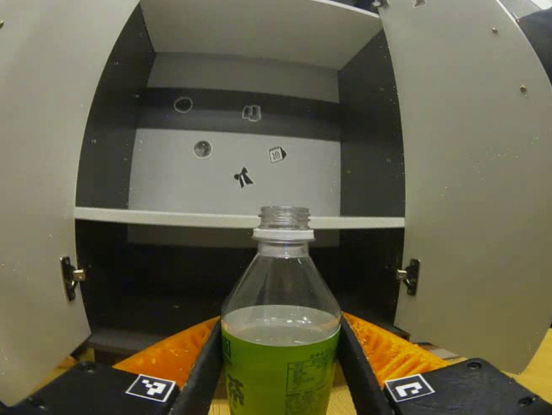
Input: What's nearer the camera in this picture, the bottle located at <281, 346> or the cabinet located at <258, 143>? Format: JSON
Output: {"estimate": "bottle"}
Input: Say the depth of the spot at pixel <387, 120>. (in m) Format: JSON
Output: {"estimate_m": 0.425}
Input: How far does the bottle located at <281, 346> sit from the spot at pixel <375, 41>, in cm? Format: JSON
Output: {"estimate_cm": 60.5}
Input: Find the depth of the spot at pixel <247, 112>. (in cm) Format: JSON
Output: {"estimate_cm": 57.2}
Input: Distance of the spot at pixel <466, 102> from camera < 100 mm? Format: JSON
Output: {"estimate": false}
